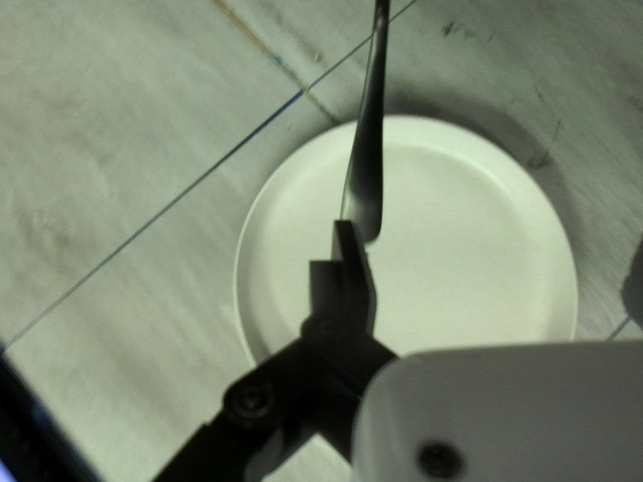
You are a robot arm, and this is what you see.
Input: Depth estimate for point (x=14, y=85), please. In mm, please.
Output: 389 mm.
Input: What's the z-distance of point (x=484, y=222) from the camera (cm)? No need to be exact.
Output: 39 cm.
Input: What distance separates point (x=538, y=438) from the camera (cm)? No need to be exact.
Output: 7 cm.
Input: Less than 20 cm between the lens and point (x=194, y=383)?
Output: No.
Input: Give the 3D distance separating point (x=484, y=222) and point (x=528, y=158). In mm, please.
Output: 70 mm.
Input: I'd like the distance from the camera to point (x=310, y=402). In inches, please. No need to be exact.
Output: 4 in.
